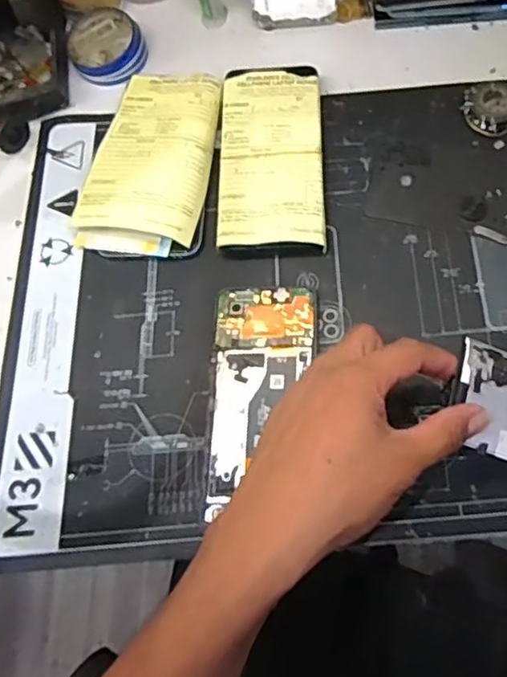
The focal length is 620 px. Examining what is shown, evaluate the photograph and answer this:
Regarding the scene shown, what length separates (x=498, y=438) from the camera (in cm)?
36.5

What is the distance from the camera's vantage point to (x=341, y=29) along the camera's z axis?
505 mm

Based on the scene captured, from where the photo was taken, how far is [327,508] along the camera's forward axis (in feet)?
1.00

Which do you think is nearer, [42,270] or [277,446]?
[277,446]

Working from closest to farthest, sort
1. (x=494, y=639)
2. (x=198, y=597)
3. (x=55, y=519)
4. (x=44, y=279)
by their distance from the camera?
(x=198, y=597) → (x=55, y=519) → (x=44, y=279) → (x=494, y=639)

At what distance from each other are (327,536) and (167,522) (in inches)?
5.59

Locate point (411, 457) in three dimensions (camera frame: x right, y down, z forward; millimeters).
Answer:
(82, 59, 323)

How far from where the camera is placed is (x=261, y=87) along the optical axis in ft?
1.56

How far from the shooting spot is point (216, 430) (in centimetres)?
42.2

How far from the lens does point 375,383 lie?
1.092ft

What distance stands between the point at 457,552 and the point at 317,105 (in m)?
0.86

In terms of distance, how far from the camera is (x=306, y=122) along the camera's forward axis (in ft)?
1.51

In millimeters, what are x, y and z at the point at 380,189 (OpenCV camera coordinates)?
(98, -116, 456)

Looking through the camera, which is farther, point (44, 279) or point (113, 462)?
point (44, 279)

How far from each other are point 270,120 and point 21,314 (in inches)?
9.10

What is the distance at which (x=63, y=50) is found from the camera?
52.0 centimetres

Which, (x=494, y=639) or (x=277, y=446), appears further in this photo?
(x=494, y=639)

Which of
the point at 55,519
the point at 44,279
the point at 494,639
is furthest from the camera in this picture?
the point at 494,639

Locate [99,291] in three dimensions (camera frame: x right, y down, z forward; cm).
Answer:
(-10.9, -3.7, 46.9)

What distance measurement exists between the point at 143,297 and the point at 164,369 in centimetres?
5.6

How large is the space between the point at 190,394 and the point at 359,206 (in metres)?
0.18

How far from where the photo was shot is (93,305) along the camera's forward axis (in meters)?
0.47

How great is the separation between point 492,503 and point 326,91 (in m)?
0.33
